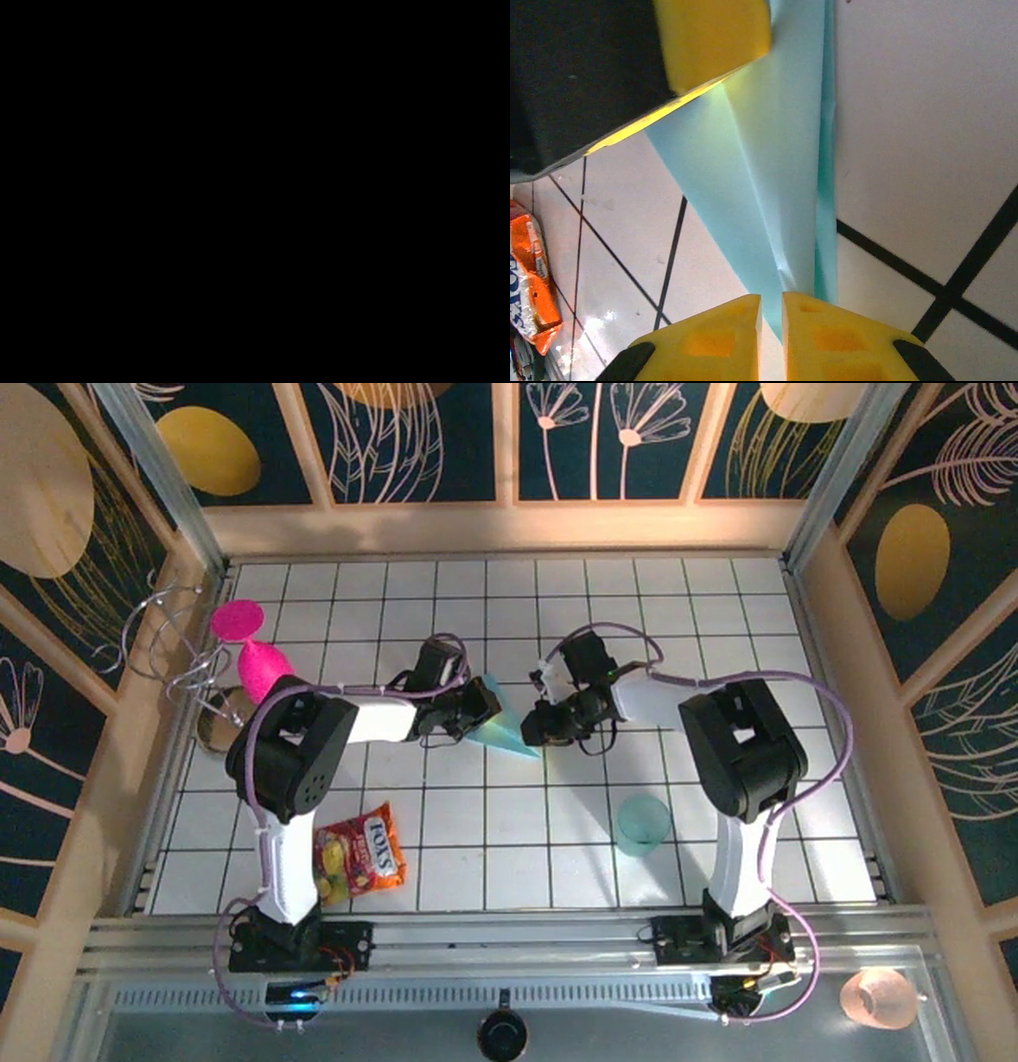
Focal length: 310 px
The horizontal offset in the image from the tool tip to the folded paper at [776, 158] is 0.2 centimetres to the right.
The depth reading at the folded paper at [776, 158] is 10.3 centimetres.
